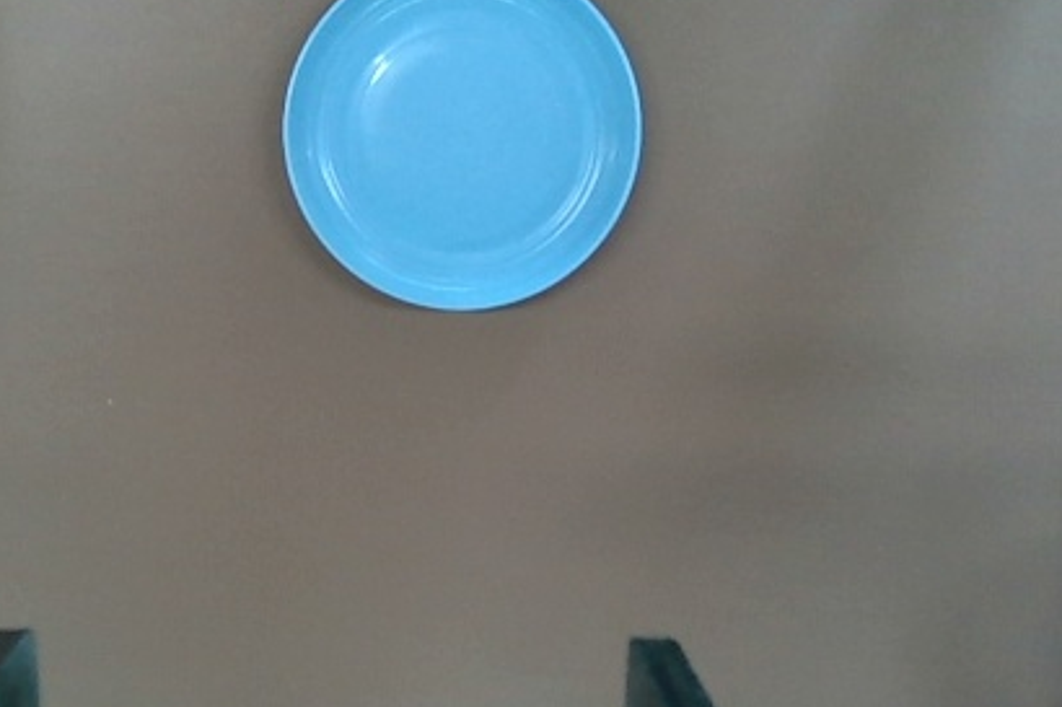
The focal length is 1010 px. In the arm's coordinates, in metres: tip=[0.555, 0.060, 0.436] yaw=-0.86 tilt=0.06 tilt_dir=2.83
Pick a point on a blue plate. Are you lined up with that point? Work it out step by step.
Blue plate: at (462, 130)
Where the gripper would land: (422, 290)
Gap right in the picture ≈ 0.024 m
Gap up in the picture ≈ 0.090 m
Picture right, in the arm's axes = (cos(yaw), sin(yaw)) = (cos(-0.86), sin(-0.86)) = (0.652, -0.758)
Picture up, in the arm's axes = (-sin(yaw), cos(yaw)) = (0.758, 0.652)
Move = gap right × picture right + gap up × picture up = 0.024 × (0.652, -0.758) + 0.090 × (0.758, 0.652) = (0.084, 0.040) m
New position = tip + move = (0.555, 0.060) + (0.084, 0.040) = (0.639, 0.100) m
Distance to move = √(0.084² + 0.040²) = 0.093 m
Lined up (within 0.02 m)? 0.093 ≥ 0.02, so no
